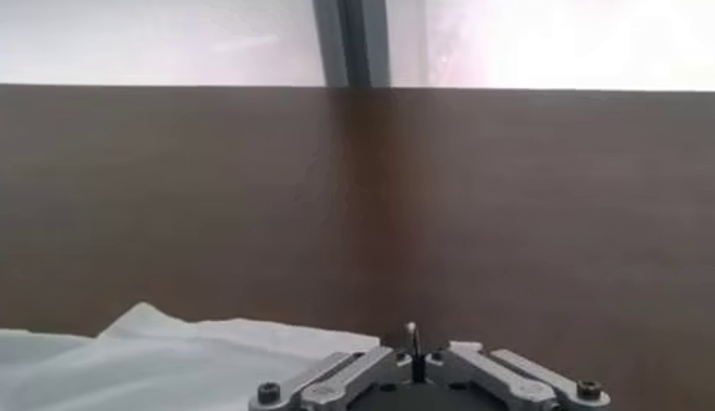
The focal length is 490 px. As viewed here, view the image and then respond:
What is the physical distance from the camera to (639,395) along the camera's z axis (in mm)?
203

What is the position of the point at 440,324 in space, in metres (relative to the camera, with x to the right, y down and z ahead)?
(0.043, 0.062, 0.252)

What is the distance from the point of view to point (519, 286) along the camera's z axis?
10.48 inches

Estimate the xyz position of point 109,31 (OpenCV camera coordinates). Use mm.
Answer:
(-353, -248, 730)

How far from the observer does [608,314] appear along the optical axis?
0.241m

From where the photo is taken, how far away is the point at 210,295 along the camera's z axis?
294mm

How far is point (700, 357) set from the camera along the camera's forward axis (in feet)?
0.700

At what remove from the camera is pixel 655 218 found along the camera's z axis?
295mm

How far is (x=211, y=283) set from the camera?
0.302m

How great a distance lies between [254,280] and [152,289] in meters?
0.062

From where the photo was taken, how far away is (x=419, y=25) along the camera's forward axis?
2.049 ft

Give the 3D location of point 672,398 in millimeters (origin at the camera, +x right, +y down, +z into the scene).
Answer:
(137, 84, 200)

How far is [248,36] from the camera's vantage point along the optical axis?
0.676m

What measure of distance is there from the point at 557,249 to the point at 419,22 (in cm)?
42.7
